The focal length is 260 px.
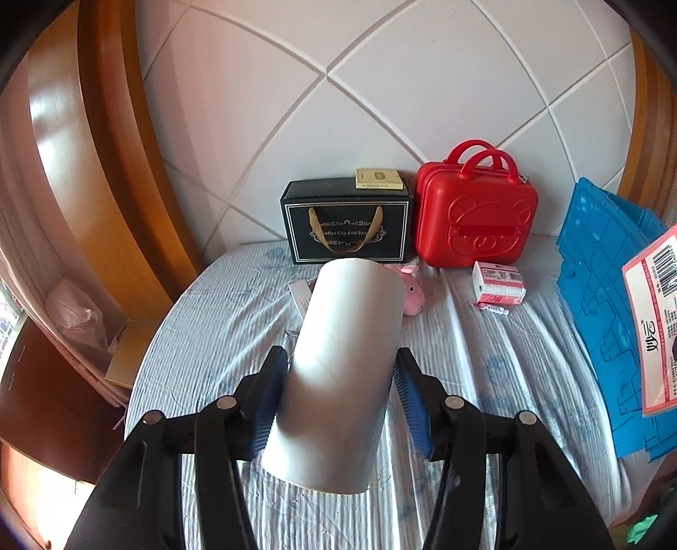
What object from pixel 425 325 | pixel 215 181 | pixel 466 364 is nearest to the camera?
pixel 466 364

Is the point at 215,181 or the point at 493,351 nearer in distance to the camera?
the point at 493,351

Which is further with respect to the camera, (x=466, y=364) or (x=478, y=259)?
(x=478, y=259)

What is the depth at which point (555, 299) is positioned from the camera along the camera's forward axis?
1.613ft

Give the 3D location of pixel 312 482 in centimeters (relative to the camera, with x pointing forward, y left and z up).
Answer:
(7.2, 0.9, -6.9)

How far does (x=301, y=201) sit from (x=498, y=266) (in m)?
0.46

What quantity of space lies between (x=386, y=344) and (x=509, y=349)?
45.9 cm

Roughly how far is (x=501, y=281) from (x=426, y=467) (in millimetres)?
400

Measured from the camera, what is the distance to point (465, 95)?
0.43 meters

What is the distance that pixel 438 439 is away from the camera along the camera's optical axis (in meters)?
0.06

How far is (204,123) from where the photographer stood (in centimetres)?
47.9

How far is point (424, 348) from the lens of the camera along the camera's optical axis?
0.45 meters

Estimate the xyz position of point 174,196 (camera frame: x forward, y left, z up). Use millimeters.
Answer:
(562, 435, 236)

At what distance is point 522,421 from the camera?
2.32 inches

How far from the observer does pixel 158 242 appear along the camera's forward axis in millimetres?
583

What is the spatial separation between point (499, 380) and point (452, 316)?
0.17 metres

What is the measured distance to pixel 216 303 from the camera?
1.847ft
